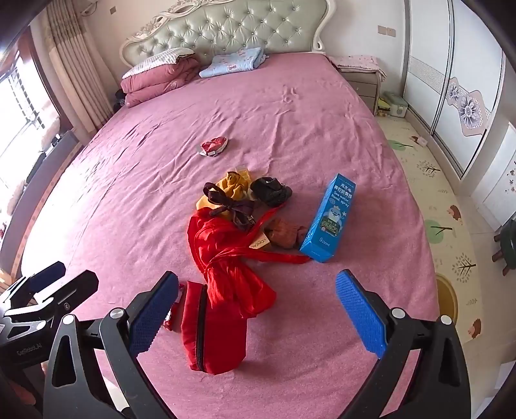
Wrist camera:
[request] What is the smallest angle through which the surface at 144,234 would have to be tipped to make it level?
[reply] roughly 0°
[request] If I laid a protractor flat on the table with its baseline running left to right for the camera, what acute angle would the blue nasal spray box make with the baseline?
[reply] roughly 59°
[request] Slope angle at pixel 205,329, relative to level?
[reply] roughly 21°
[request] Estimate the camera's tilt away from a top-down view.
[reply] roughly 38°
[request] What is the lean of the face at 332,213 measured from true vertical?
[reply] roughly 71°
